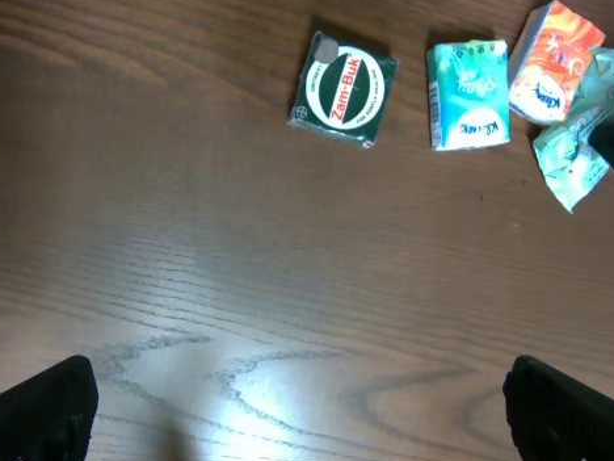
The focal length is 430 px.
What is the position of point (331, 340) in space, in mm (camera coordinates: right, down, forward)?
(19, 89, 345)

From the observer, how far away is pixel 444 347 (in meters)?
0.36

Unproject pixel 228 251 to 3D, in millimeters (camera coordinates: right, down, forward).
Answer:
(-59, 16, 323)

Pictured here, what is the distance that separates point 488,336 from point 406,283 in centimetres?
9.0

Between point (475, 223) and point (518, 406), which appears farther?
point (475, 223)

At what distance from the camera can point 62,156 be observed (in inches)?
11.69

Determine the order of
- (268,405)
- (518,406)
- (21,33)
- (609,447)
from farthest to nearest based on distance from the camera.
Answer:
(268,405), (21,33), (518,406), (609,447)

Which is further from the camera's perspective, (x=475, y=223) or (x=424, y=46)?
(x=475, y=223)

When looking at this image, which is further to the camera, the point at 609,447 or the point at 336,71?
the point at 336,71

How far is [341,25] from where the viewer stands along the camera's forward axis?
31.3 centimetres

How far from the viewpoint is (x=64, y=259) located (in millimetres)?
306

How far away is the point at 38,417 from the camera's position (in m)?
0.08

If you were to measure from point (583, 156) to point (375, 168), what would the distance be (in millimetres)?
153

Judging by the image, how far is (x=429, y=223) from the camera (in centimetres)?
34.4

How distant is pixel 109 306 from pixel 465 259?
0.28 meters

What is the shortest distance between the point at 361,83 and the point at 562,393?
0.842ft

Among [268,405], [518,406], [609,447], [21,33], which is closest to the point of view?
[609,447]

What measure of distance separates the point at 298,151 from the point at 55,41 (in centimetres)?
18.4

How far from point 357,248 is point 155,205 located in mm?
157

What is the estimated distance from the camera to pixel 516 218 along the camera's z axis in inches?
13.94

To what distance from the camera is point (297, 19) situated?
308mm

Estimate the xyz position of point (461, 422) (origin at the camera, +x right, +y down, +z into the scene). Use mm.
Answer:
(134, 167, 373)

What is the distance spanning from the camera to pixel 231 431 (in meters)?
0.34
